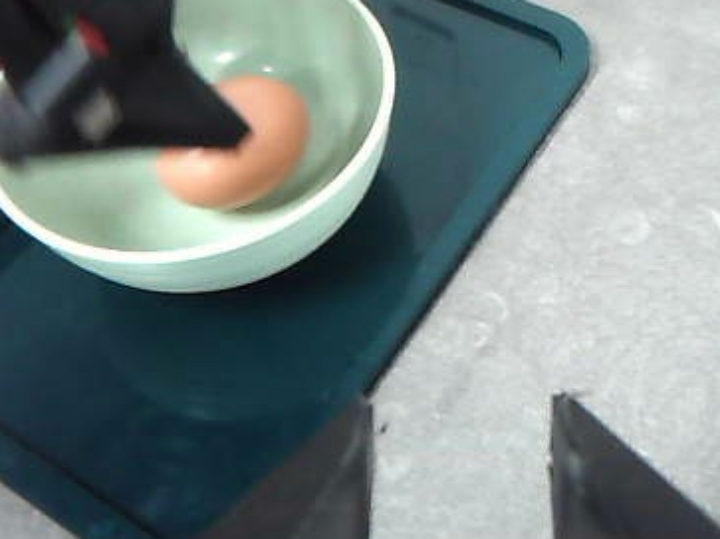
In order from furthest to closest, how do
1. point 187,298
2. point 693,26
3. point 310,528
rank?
point 693,26 > point 187,298 > point 310,528

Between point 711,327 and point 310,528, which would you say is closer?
point 310,528

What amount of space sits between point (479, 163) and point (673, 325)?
9.6 centimetres

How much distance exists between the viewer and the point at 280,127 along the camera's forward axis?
0.308m

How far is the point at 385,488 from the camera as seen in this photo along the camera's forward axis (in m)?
0.287

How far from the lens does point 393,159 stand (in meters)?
0.349

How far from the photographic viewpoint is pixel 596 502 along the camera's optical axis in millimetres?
94

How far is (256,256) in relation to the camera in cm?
27.6

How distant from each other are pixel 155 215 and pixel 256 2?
0.281ft

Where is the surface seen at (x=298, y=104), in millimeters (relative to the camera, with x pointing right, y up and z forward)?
(-22, 58, 317)

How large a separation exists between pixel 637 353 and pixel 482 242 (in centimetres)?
6.9

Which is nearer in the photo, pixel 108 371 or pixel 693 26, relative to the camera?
pixel 108 371

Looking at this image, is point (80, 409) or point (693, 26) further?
point (693, 26)

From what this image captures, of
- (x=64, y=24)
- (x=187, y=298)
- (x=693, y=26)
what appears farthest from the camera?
(x=693, y=26)

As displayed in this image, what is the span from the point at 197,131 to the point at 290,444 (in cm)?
10.3

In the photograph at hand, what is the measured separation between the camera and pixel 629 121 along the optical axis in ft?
1.150

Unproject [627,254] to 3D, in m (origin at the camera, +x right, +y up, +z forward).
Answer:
(0.097, 0.005, 0.319)

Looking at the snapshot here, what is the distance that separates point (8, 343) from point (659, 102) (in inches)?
10.25

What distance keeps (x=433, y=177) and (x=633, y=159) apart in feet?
0.260

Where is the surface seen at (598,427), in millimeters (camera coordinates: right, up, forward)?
(30, -20, 114)

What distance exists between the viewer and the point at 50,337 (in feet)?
1.064

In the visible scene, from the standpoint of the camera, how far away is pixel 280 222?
0.269 m

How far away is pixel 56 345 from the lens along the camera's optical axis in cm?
32.3
